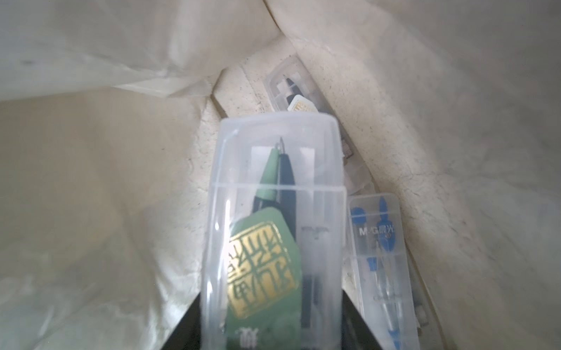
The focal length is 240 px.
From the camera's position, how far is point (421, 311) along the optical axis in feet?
0.664

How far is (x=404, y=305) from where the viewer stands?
197 mm

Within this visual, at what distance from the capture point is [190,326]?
0.077 metres

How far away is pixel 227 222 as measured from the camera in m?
0.076

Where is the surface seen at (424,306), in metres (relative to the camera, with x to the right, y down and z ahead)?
(0.121, 0.103, 0.204)

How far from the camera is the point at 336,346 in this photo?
74 millimetres

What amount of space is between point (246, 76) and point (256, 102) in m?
0.027

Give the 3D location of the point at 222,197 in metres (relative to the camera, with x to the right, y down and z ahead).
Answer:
(-0.020, 0.007, 0.080)

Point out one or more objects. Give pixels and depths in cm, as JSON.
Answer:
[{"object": "blue case", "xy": [383, 271], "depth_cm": 19.8}]

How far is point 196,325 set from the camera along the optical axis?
0.260 ft

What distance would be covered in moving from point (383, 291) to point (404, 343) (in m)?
0.040

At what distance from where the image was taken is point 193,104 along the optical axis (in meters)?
0.212

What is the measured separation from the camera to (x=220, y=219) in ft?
0.256
